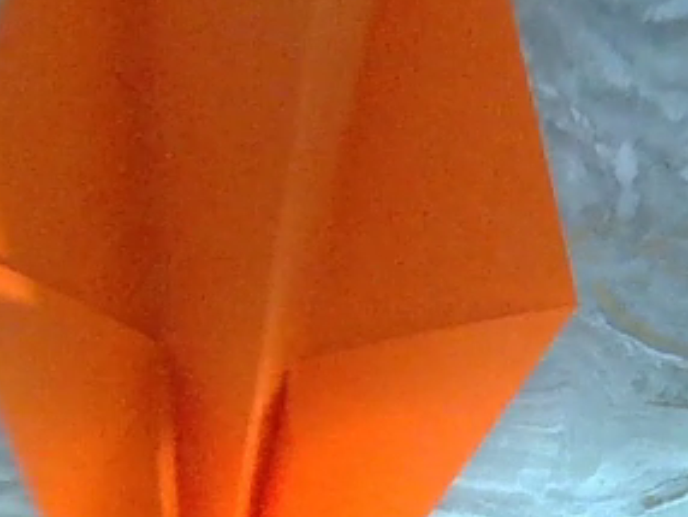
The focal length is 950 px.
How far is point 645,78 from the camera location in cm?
21.6

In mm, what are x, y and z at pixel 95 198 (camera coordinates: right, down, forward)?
(-43, -10, 161)

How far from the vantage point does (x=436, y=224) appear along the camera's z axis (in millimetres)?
175

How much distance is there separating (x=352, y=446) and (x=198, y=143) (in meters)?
0.062

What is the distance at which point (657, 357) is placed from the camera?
0.699ft

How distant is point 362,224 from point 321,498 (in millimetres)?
51

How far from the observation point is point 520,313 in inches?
6.79

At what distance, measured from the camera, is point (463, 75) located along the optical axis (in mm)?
179

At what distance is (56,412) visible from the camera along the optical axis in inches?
6.10

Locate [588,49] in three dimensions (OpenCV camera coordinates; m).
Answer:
(0.052, -0.045, 0.213)

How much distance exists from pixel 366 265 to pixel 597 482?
0.076 m

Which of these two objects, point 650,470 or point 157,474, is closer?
point 157,474

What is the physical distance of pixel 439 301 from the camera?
17.4 centimetres

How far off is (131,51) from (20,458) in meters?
0.073

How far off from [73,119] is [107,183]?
0.012 meters

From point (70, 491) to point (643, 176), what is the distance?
0.454 feet

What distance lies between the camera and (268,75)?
0.158 meters

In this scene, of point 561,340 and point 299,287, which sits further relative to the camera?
point 561,340

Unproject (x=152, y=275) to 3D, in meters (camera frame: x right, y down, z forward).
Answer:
(-0.035, 0.003, 0.168)

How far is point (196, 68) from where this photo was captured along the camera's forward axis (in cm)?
16.3
